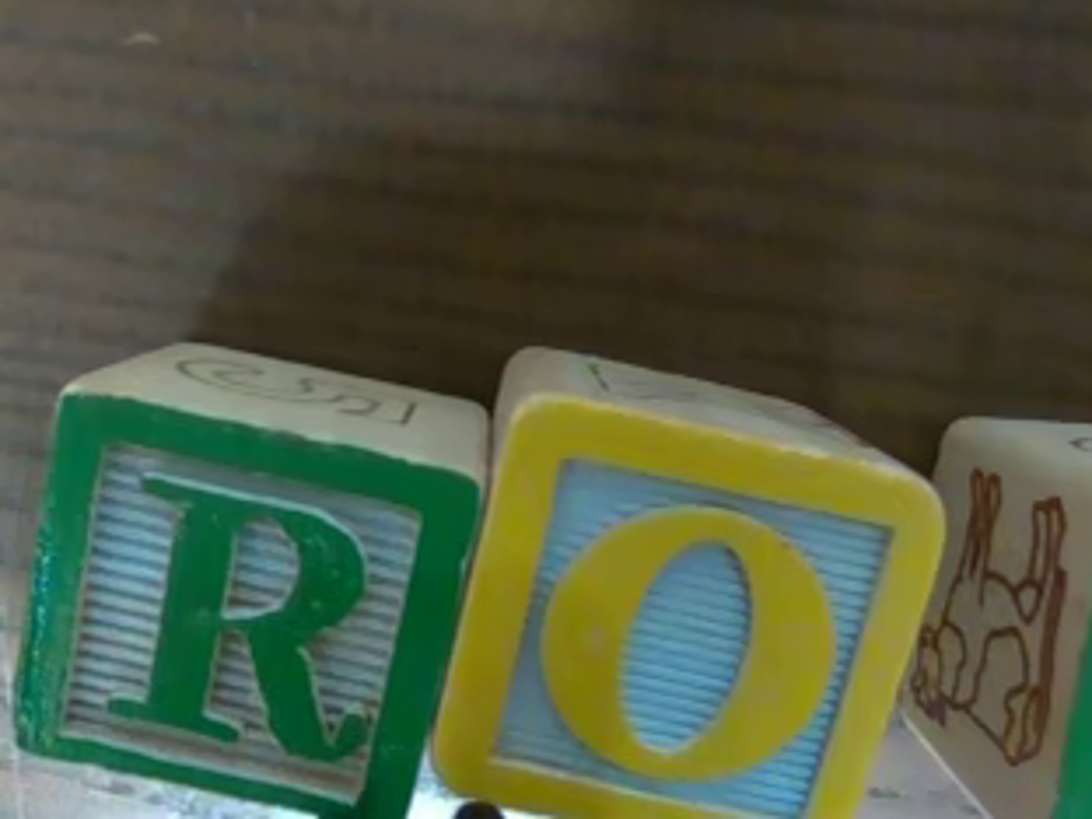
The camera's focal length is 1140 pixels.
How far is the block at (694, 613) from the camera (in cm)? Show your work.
Physical size ≈ 3.0 cm
Endpoints: (476, 566), (907, 660)
Size in pixels = √((907 - 476)² + (660 - 566)²) = 441 px
Depth = focal length × physical size / size in pixels = 1140 × 3.0 / 441 = 7.8 cm
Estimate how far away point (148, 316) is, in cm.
10.6
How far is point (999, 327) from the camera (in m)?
0.100
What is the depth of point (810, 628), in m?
0.077
